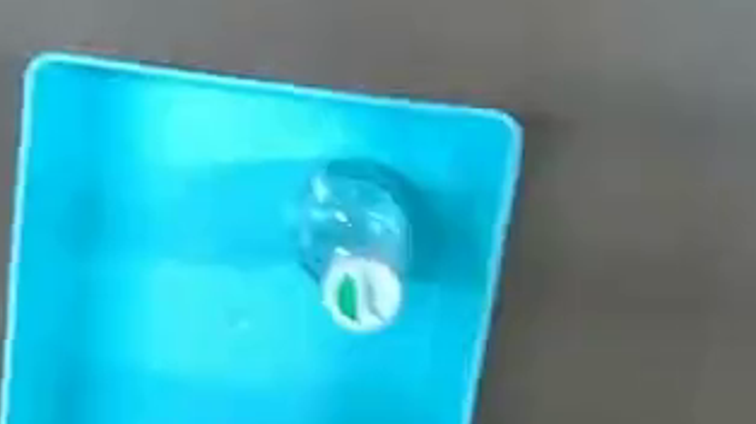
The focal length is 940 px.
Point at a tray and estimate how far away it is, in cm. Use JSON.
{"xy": [66, 403], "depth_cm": 57.5}
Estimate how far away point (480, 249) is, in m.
0.49
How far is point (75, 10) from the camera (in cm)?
54.1
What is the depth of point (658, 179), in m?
0.56
